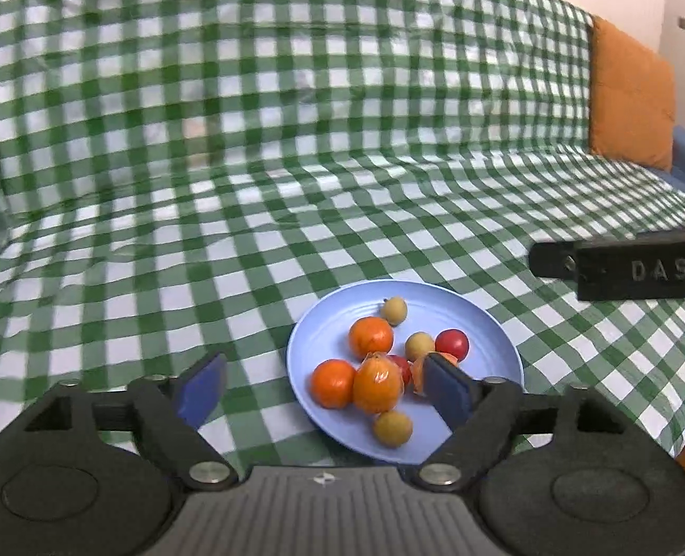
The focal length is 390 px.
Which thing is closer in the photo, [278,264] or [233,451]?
[233,451]

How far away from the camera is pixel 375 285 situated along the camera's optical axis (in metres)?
0.39

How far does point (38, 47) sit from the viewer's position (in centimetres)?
36.6

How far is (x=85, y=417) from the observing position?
0.07 meters

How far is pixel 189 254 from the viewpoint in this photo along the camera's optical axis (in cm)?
43.8

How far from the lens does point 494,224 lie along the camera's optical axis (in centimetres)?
54.8

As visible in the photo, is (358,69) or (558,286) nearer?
(558,286)

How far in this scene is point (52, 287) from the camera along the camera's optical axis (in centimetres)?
35.6

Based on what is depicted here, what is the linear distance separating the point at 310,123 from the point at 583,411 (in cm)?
62.7

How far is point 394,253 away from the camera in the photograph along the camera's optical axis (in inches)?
18.66

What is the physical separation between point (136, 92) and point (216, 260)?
30.0 centimetres

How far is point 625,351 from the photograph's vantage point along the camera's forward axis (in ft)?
1.17

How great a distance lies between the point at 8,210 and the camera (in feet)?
1.42

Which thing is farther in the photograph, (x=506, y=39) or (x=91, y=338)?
(x=506, y=39)

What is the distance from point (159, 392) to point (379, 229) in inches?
17.52

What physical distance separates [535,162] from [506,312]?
524mm

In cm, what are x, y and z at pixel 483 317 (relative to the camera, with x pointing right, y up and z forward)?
(13.7, -3.9, 36.4)

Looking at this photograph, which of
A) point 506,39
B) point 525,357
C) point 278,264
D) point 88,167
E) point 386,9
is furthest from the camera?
point 506,39

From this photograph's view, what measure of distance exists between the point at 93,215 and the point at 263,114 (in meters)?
0.31

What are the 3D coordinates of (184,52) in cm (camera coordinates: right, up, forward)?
(-23.2, 33.3, 47.6)

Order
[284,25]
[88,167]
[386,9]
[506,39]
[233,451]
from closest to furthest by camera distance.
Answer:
1. [233,451]
2. [88,167]
3. [284,25]
4. [386,9]
5. [506,39]

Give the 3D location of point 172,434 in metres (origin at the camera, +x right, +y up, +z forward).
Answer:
(-0.034, -0.032, 0.070)

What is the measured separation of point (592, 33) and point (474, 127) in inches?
24.48
